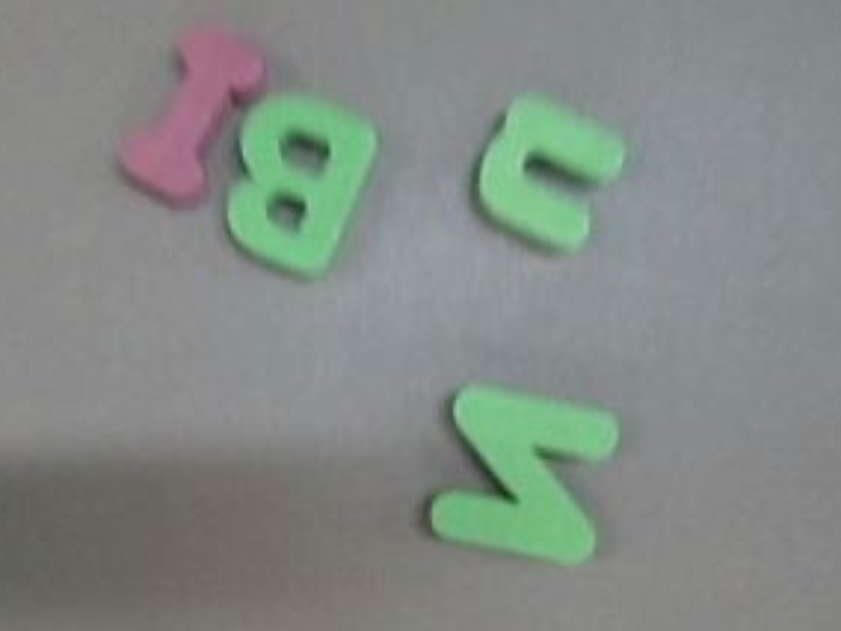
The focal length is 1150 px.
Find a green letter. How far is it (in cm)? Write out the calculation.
Pixel: (321, 197)
Endpoints: (263, 263), (323, 102)
Span in the image = √((323 - 263)² + (263 - 102)²) = 172 px
Real span ≈ 3.2 cm
Depth = focal length × real span / span in the image = 1150 × 3.2 / 172 = 21.4 cm
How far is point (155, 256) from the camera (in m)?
0.223
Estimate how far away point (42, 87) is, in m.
0.223
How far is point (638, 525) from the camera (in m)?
0.222
